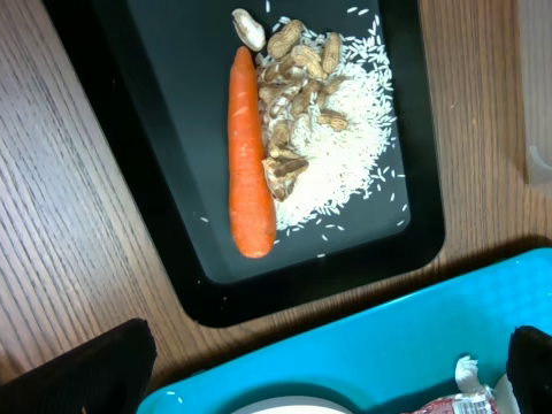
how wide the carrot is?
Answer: 2.3 cm
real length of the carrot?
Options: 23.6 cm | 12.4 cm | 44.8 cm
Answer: 12.4 cm
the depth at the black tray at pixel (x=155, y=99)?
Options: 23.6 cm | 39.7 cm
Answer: 23.6 cm
